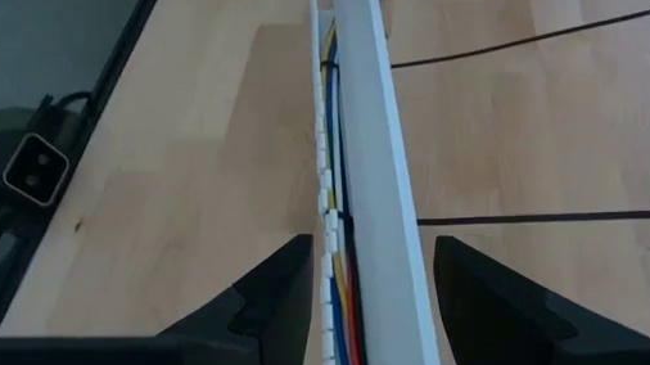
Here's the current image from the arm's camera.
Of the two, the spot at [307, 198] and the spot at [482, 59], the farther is the spot at [482, 59].
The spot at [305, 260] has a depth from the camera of 9.1 cm.
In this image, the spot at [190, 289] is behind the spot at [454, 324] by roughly 19.5 cm.
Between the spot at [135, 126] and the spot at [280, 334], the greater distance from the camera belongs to the spot at [135, 126].
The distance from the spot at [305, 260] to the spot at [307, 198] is 22.1 cm.
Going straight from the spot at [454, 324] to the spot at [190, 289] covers 23.2 cm.
